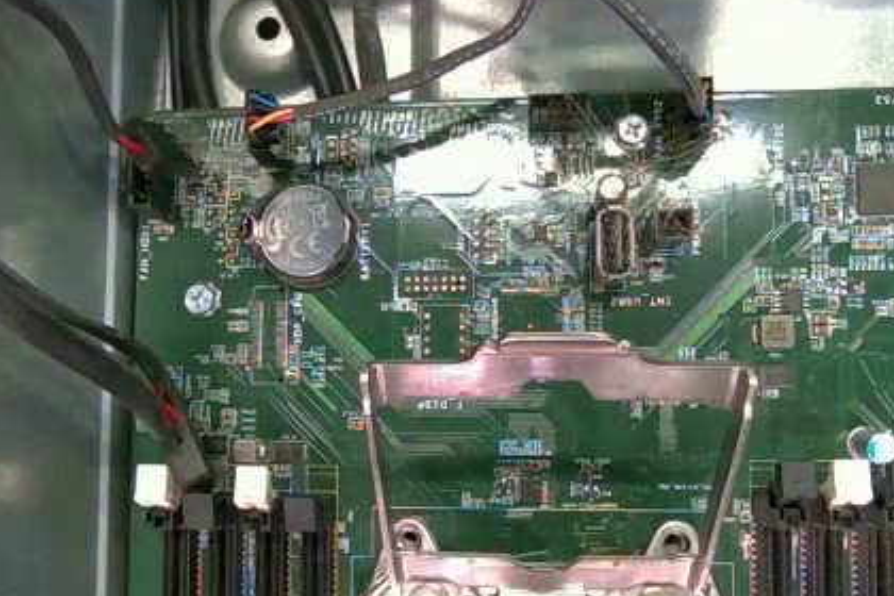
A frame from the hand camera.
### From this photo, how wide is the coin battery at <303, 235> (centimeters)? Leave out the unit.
2.2

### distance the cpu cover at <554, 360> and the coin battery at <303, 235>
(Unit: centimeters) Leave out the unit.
7.4

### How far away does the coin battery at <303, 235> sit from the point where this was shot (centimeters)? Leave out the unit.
18.1

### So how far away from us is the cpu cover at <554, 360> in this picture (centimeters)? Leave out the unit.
13.0

